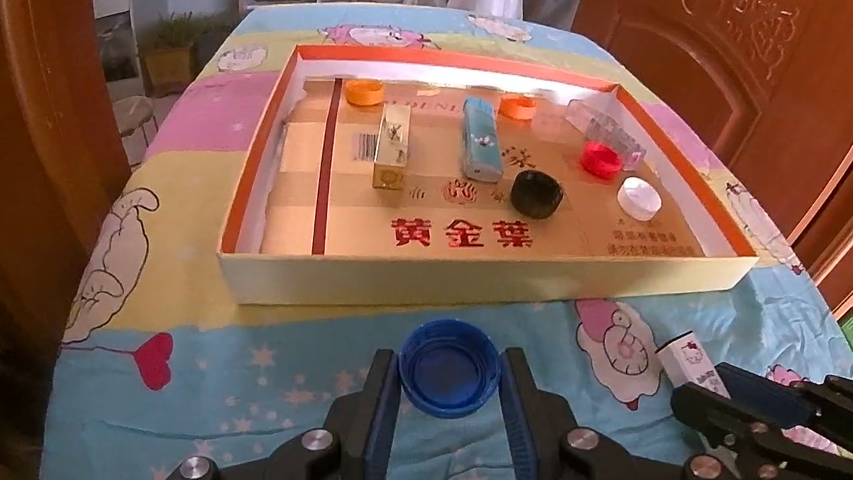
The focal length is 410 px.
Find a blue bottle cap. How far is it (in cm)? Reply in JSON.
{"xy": [449, 365], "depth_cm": 12.3}
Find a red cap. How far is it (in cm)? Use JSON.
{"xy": [602, 161], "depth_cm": 27.3}
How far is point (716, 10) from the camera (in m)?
0.557
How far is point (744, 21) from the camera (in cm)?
50.3
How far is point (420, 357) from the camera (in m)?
0.121
